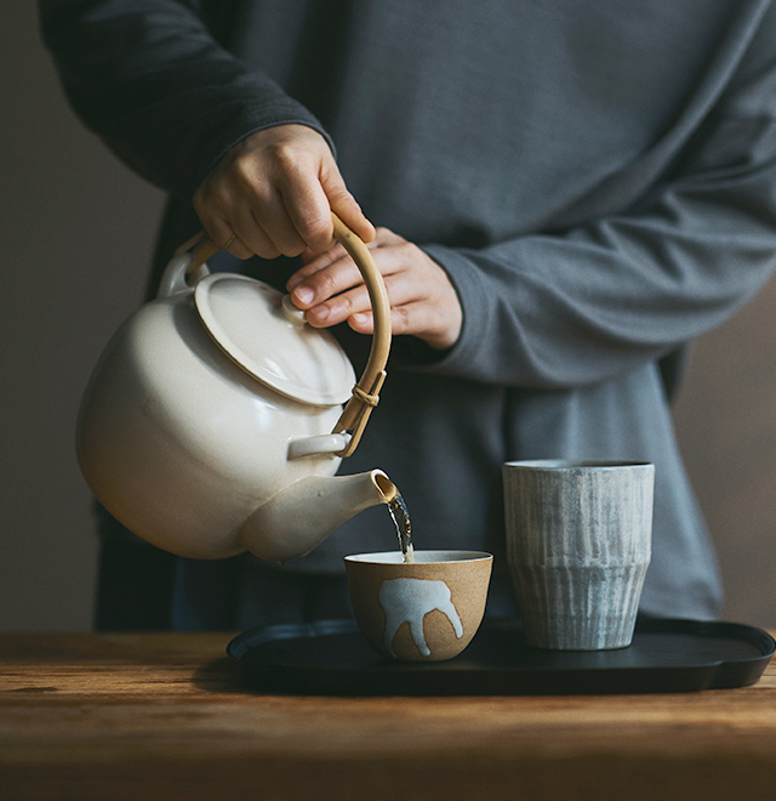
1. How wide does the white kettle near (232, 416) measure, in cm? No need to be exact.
roughly 19 cm
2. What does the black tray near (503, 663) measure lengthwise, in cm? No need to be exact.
roughly 29 cm
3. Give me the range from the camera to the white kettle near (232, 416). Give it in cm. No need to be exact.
roughly 68 cm
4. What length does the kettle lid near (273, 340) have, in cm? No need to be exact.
roughly 11 cm
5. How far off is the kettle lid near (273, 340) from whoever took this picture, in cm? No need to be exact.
roughly 70 cm
